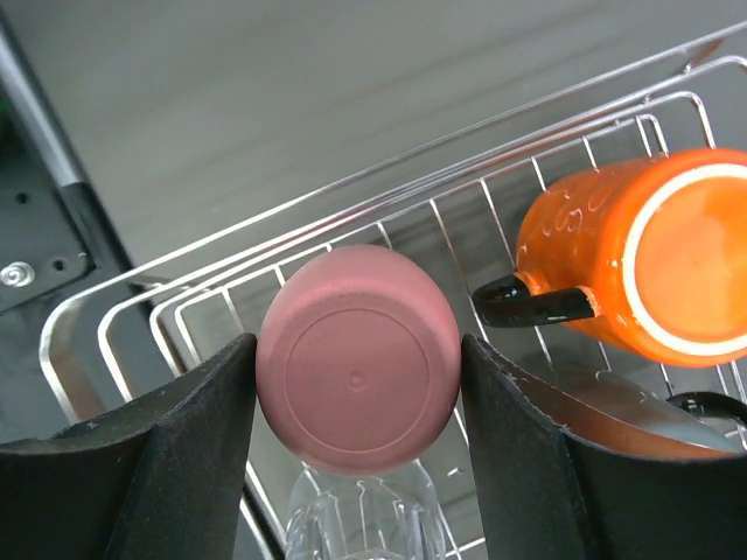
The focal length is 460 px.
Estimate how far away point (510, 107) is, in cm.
26.4
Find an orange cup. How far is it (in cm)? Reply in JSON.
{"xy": [632, 247], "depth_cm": 16.2}
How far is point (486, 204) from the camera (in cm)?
26.8
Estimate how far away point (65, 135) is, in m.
0.253
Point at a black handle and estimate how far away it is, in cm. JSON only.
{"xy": [504, 302], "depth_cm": 20.6}
